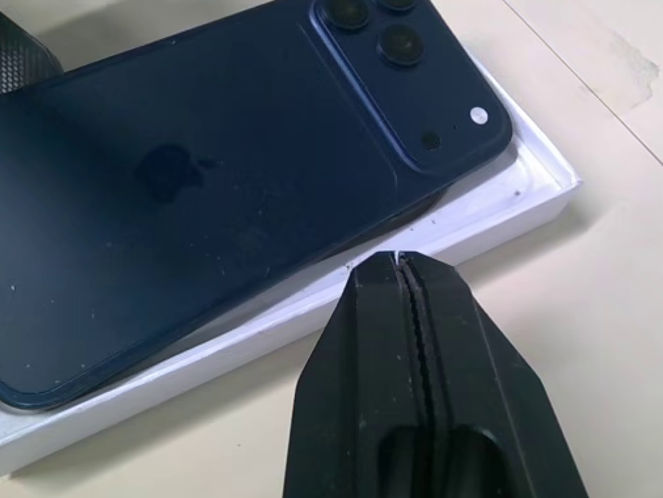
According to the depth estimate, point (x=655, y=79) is 21.1cm from the camera.
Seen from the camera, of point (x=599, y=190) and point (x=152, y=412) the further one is point (x=599, y=190).
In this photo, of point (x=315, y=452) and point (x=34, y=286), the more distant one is point (x=34, y=286).
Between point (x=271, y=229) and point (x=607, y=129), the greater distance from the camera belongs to point (x=607, y=129).
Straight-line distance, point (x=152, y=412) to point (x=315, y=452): 9.2cm.
